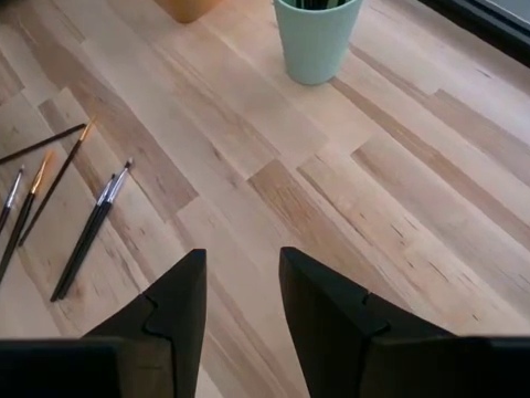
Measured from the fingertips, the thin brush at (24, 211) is 0.347 metres away.
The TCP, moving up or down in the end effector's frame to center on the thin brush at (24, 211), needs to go 0.091 metres down.
